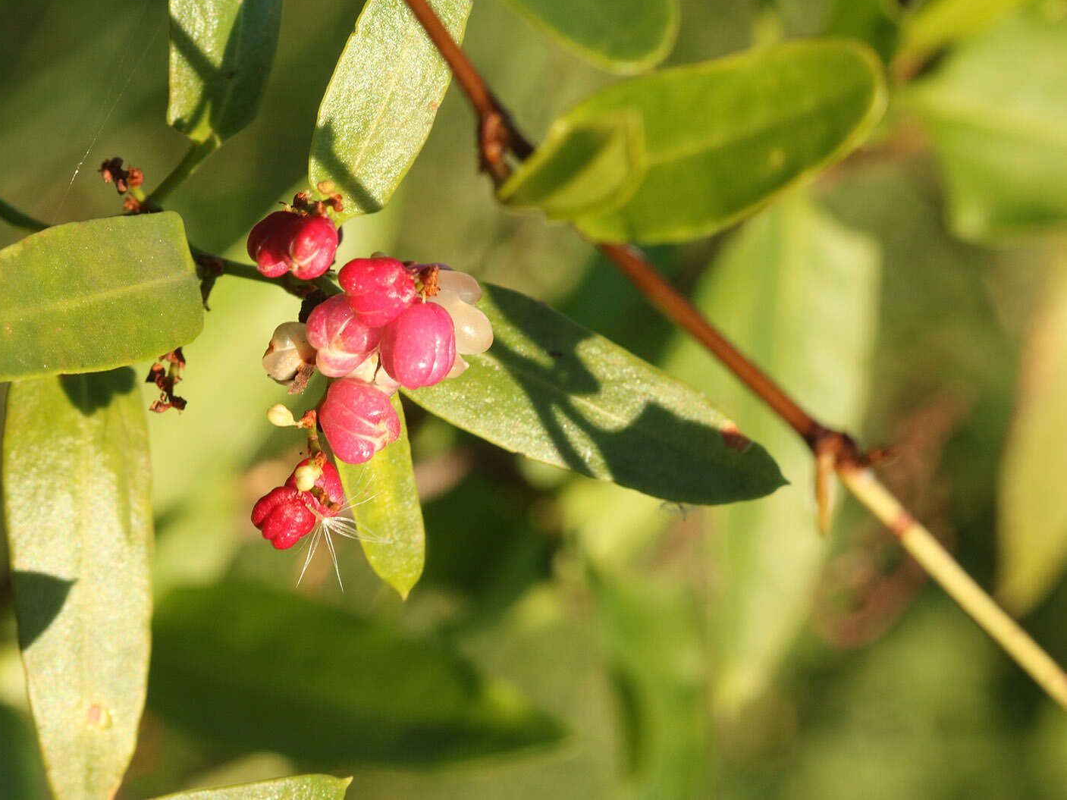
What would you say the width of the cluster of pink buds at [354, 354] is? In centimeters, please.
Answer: 1.2 centimeters
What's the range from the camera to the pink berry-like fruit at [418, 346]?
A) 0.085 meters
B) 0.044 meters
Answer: A)
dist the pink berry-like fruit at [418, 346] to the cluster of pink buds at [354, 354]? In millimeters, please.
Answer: 5 millimeters
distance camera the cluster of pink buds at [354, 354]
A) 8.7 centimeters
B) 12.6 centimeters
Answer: A)
